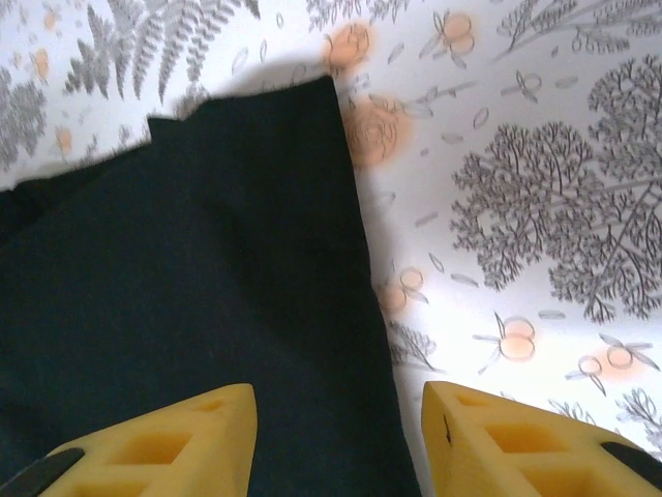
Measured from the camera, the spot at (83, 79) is 9 in away.
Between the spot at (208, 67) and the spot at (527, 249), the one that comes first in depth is the spot at (527, 249).
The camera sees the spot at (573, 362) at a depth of 5 in.
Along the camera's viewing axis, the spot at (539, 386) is 5 in out.
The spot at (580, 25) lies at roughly 5 in from the camera.
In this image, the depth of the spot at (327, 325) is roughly 6 in.
